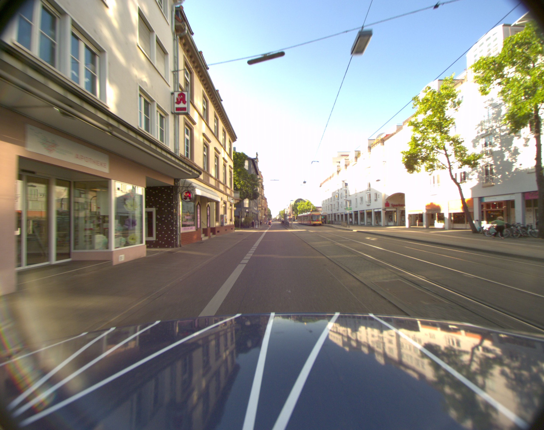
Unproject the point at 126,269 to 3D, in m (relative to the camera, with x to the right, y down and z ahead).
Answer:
(-4.78, 1.69, 6.21)

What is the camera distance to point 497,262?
744 centimetres

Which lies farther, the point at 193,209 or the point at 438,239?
the point at 438,239

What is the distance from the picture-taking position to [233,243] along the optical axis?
13.5 m

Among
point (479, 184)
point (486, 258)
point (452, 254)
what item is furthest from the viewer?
point (479, 184)

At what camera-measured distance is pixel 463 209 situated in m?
17.6

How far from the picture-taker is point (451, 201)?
2216cm

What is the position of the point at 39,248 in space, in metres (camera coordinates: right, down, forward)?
(-8.00, 1.07, 6.54)

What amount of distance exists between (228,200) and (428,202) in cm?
2596

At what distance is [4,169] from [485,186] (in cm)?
2981

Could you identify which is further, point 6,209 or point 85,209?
point 85,209

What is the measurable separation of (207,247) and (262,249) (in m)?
3.31

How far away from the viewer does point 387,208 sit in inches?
1421

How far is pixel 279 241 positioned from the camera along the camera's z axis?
49.9 ft

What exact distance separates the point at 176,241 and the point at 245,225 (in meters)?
27.4

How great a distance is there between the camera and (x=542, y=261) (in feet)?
22.5

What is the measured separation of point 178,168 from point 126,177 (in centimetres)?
170

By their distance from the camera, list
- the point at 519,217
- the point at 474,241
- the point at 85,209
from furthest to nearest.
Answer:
1. the point at 519,217
2. the point at 474,241
3. the point at 85,209

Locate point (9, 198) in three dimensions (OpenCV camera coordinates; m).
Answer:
(-5.07, -0.35, 3.68)

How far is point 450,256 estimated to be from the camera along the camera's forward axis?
339 inches

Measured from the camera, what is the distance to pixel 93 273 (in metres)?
5.33

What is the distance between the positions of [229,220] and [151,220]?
1176cm

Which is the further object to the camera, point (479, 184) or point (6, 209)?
point (479, 184)
